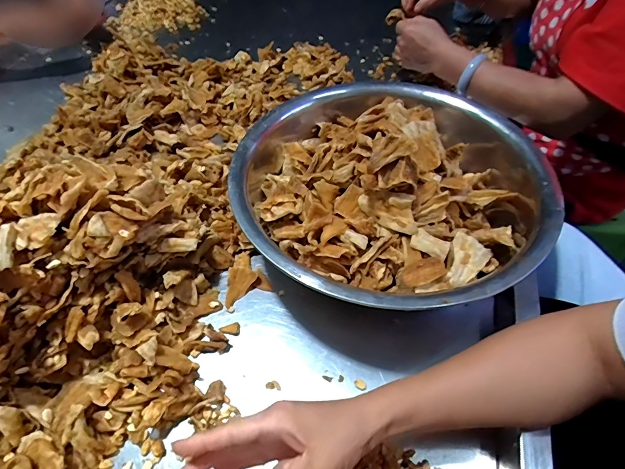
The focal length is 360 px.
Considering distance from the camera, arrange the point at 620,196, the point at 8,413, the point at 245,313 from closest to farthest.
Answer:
the point at 8,413 → the point at 245,313 → the point at 620,196

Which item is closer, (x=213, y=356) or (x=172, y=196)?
(x=213, y=356)

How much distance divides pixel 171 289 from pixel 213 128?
1.047 feet

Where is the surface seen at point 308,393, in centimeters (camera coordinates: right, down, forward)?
(-0.5, 16.3, 36.9)

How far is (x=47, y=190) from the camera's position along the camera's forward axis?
33.7 cm

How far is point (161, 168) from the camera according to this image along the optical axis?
0.554 metres

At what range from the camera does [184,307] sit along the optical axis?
1.352 ft

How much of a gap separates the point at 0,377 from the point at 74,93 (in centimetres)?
56.1

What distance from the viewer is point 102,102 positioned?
63.3 centimetres

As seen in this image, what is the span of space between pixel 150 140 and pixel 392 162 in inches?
16.75

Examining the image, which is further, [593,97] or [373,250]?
[593,97]

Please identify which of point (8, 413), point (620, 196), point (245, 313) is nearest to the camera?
point (8, 413)

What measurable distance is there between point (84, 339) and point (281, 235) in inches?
8.40

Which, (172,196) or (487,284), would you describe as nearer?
(487,284)

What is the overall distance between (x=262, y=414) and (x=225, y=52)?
0.775 m

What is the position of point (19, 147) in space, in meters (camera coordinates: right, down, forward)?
(-0.469, -0.139, 0.576)

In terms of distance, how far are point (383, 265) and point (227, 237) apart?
218mm

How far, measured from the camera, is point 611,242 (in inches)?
24.76

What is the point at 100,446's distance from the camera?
32.9 cm

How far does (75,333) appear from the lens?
34.2 cm

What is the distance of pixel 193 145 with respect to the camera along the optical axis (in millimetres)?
604

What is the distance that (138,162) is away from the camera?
53.3cm

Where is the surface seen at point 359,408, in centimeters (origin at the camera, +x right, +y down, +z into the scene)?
(3.5, 12.8, 26.6)
